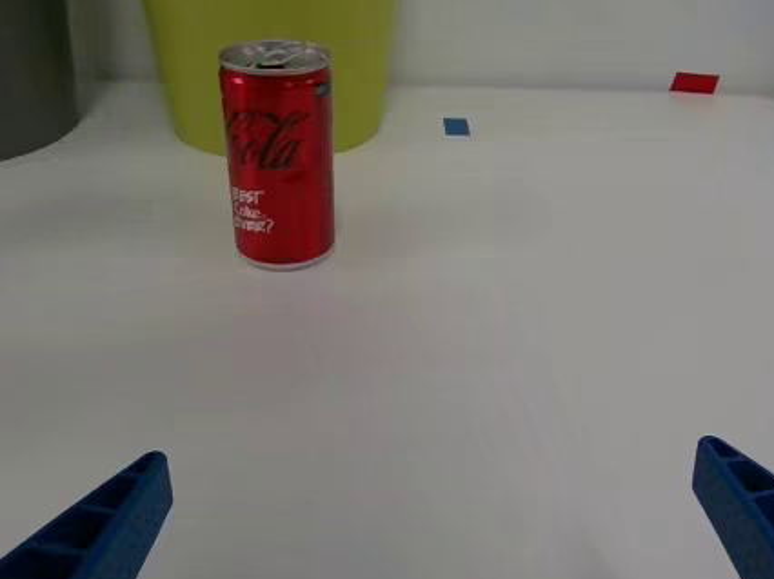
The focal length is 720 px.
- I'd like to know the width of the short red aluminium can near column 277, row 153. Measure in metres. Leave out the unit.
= 0.051
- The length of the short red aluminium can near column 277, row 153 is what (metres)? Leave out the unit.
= 0.110
